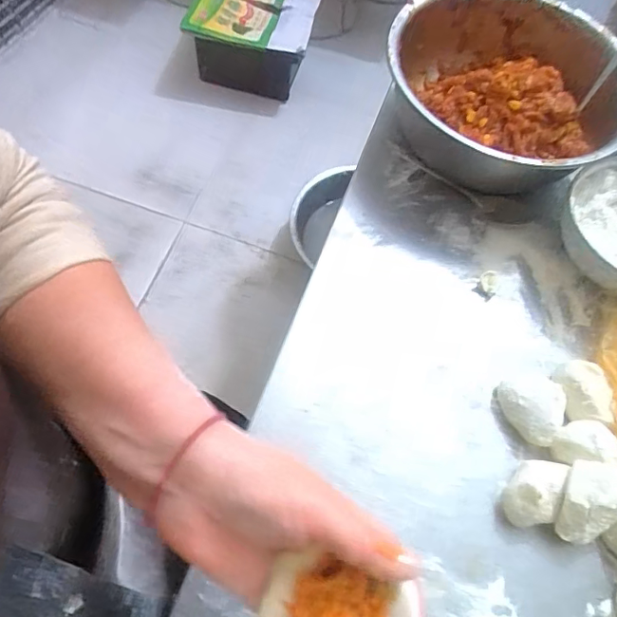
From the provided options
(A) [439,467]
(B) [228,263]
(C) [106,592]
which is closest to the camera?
(C) [106,592]

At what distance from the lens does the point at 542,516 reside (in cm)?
39.8

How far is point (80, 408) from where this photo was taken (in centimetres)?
26.1

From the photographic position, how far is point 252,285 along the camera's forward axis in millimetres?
1379

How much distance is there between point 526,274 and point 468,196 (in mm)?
102

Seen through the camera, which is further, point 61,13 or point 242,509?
point 61,13

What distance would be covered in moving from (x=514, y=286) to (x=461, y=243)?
0.213ft

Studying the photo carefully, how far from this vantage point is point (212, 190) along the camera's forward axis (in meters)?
1.446

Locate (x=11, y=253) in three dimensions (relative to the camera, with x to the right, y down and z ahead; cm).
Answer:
(-16.0, -2.9, 28.3)

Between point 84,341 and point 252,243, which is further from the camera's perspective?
point 252,243

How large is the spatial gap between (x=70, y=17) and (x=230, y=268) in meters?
1.032

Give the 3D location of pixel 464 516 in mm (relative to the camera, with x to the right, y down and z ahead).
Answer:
(122, 163, 411)

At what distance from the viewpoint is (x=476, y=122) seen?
0.552 meters

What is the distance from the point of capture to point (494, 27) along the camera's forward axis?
591 mm

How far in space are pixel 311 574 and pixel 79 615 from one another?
130 millimetres

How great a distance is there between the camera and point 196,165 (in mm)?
1492

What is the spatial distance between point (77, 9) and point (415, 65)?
5.021 ft

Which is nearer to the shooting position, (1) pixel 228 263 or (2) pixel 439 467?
(2) pixel 439 467

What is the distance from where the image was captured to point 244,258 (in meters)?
1.392

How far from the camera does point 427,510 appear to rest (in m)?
0.411

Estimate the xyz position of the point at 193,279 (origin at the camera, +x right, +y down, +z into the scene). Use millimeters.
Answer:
(-301, -75, 1377)

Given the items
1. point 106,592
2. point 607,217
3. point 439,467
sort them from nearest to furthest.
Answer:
point 106,592 → point 439,467 → point 607,217

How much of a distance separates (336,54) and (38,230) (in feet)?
5.001
